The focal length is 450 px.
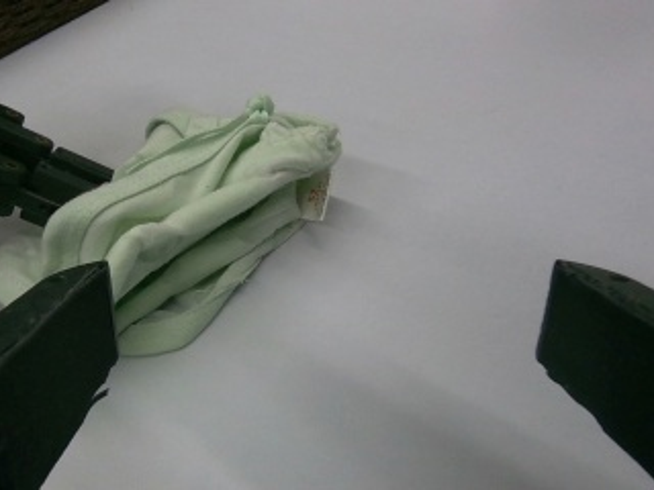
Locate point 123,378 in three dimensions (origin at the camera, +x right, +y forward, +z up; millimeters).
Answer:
(-70, 146, -46)

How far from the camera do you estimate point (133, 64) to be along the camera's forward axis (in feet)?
1.028

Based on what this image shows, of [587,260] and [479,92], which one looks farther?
[479,92]

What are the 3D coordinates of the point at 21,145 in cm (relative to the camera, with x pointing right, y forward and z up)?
(-12.2, 16.6, 4.0)

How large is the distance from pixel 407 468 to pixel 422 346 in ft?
0.121

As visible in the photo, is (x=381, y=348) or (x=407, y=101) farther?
(x=407, y=101)

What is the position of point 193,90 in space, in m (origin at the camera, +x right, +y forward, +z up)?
(-0.084, 0.273, 0.097)

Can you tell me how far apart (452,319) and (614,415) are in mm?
71

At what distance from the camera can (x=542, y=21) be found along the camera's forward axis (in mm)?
272

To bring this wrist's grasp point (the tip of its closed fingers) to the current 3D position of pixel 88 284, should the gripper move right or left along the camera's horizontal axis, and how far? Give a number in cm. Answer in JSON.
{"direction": "left", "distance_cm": 3.9}

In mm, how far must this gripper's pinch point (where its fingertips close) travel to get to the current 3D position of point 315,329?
45

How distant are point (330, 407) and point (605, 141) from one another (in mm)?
161

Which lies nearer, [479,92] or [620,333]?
[620,333]

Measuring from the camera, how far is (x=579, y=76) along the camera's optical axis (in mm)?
231

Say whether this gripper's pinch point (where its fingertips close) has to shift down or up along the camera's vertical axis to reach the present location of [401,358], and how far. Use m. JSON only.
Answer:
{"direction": "down", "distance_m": 0.029}

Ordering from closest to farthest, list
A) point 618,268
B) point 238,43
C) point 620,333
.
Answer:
point 620,333, point 618,268, point 238,43

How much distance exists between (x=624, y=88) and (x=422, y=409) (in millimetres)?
186

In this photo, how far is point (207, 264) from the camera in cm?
15.8

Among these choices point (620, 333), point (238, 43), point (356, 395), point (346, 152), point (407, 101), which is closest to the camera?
point (620, 333)

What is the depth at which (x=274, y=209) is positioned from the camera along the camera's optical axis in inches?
6.52

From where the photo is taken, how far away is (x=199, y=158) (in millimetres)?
151

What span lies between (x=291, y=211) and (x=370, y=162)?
0.179 feet

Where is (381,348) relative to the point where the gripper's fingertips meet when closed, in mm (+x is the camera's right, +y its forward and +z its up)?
(19, 32, -27)

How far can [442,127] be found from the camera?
0.711ft

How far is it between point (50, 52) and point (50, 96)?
90 mm

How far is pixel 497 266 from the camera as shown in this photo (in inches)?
6.31

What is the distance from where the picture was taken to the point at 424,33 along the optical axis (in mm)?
282
